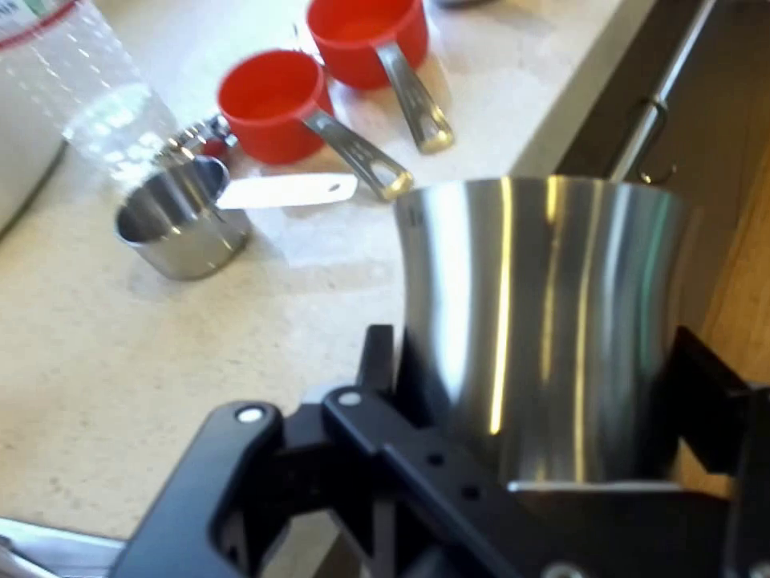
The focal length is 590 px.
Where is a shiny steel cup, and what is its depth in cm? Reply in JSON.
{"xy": [537, 320], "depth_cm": 12.6}
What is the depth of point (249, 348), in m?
0.258
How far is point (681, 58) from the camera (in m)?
0.414
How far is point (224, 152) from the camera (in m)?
0.355
